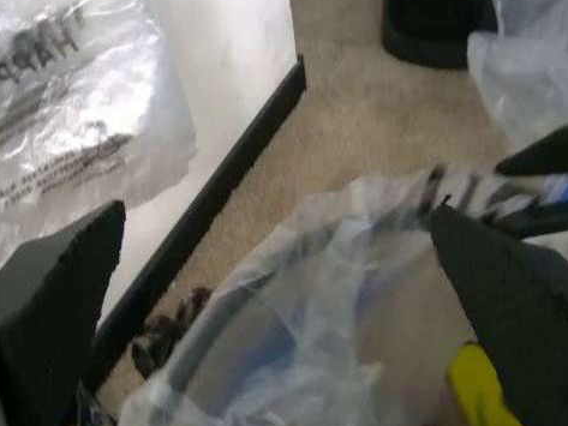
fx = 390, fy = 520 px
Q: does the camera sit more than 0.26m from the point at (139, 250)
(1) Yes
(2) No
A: 1
